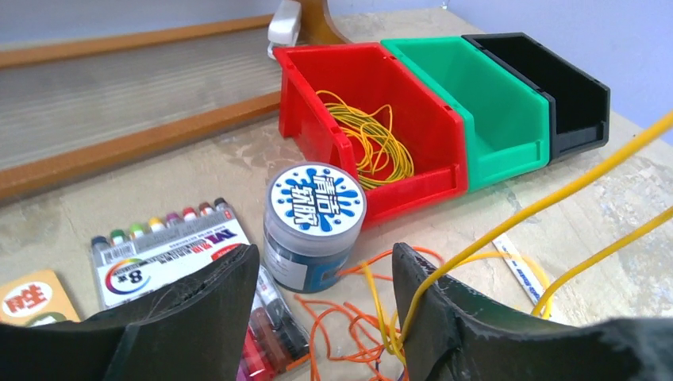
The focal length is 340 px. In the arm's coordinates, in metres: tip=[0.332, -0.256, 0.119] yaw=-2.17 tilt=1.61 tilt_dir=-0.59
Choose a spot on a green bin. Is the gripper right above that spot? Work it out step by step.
Green bin: pixel (501, 107)
Where the gripper would land: (305, 337)
Offset right in the image ≈ 0.196 m
Offset up in the image ≈ 0.250 m
Image right, in the arm's axes = (cos(yaw), sin(yaw)) = (cos(-2.17), sin(-2.17)) = (-0.564, -0.826)
Image up, in the arm's axes = (-sin(yaw), cos(yaw)) = (0.826, -0.564)
Move = offset right · image right + offset up · image up = 0.196 · (-0.564, -0.826) + 0.250 · (0.826, -0.564) = (0.096, -0.303) m
New position = tip + move = (0.332, -0.256) + (0.096, -0.303) = (0.428, -0.559) m
Length of the move = √(0.096² + (-0.303)²) = 0.318 m
Lined up (within 0.02 m)? 0.318 ≥ 0.02, so no
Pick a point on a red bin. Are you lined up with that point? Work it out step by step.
Red bin: pixel (354, 71)
Where the gripper would land: (305, 337)
Offset right in the image ≈ 0.028 m
Offset up in the image ≈ 0.261 m
Image right, in the arm's axes = (cos(yaw), sin(yaw)) = (cos(-2.17), sin(-2.17)) = (-0.564, -0.826)
Image up, in the arm's axes = (-sin(yaw), cos(yaw)) = (0.826, -0.564)
Move = offset right · image right + offset up · image up = 0.028 · (-0.564, -0.826) + 0.261 · (0.826, -0.564) = (0.200, -0.170) m
New position = tip + move = (0.332, -0.256) + (0.200, -0.170) = (0.532, -0.426) m
Length of the move = √(0.200² + (-0.170)²) = 0.262 m
Lined up (within 0.02 m)? 0.262 ≥ 0.02, so no
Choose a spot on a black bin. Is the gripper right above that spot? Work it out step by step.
Black bin: pixel (575, 94)
Where the gripper would land: (305, 337)
Offset right in the image ≈ 0.306 m
Offset up in the image ≈ 0.294 m
Image right, in the arm's axes = (cos(yaw), sin(yaw)) = (cos(-2.17), sin(-2.17)) = (-0.564, -0.826)
Image up, in the arm's axes = (-sin(yaw), cos(yaw)) = (0.826, -0.564)
Move = offset right · image right + offset up · image up = 0.306 · (-0.564, -0.826) + 0.294 · (0.826, -0.564) = (0.070, -0.419) m
New position = tip + move = (0.332, -0.256) + (0.070, -0.419) = (0.402, -0.675) m
Length of the move = √(0.070² + (-0.419)²) = 0.425 m
Lined up (within 0.02 m)? 0.425 ≥ 0.02, so no
